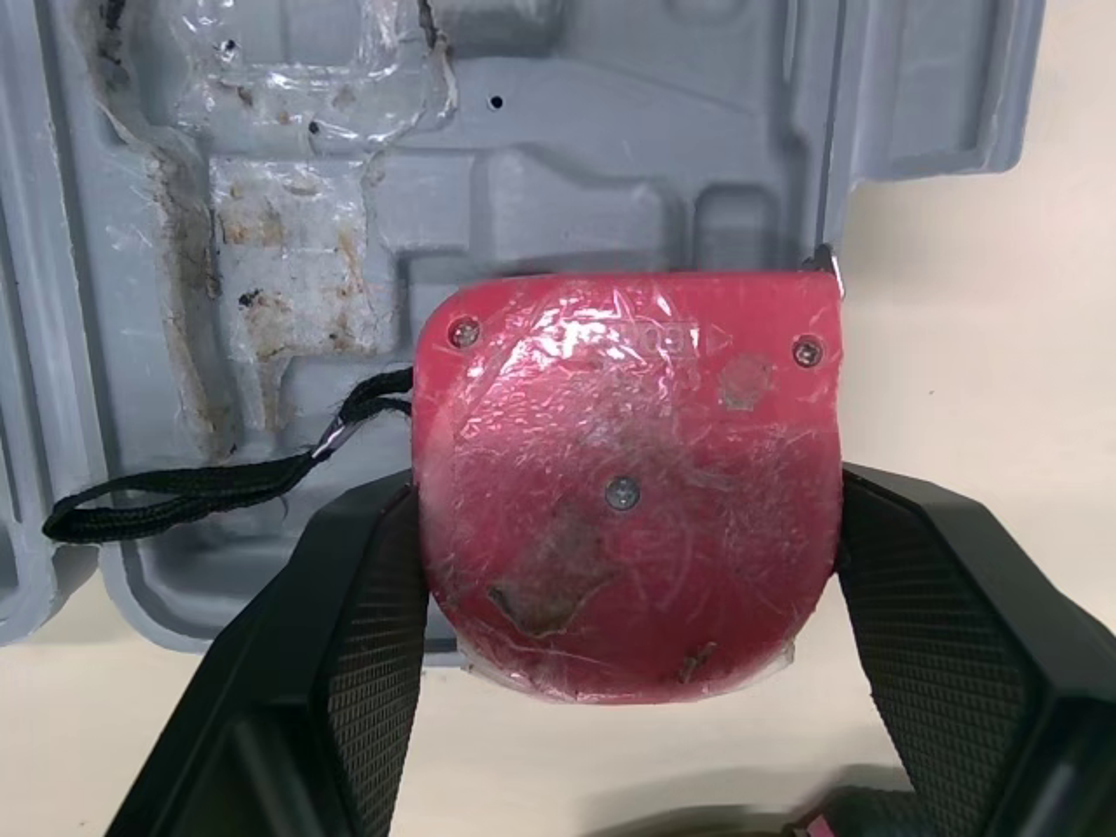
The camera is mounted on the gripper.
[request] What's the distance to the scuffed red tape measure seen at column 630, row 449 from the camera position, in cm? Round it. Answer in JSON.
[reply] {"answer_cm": 9}
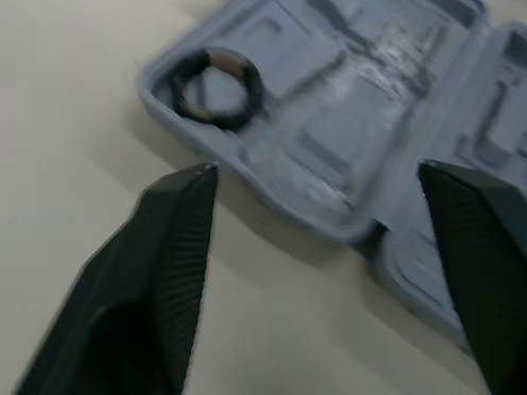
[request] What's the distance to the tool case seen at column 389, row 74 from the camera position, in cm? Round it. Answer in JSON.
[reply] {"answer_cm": 23}
